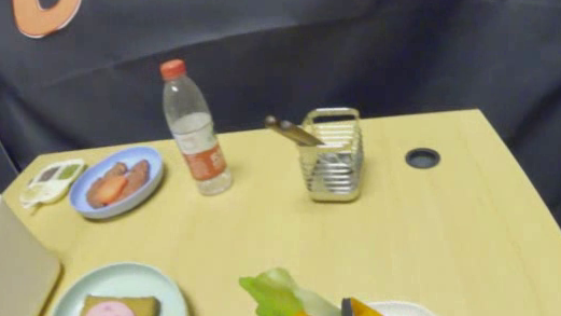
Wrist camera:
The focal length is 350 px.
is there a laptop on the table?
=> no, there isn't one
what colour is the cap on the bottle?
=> red or orange-red
How far off is the point at (71, 35) from whoever took this picture?
=> About 75.9 cm
What's the distance from my viewpoint to the point at (530, 288)?
=> About 26.1 cm
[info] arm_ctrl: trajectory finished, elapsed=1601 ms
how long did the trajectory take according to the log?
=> it took 1601 ms.
How far does the camera sit from the light wooden table @ (463, 243)?
=> About 34.5 cm
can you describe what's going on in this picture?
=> it's a light wooden table with a plastic bottle, a metal wire basket holding some utensils, and a few plates and bowls of food on it. a dark cloth hangs behind the table. something leafy green is poking in at the bottom edge.
Find the depth of the point at (424, 257).
=> About 34.7 cm
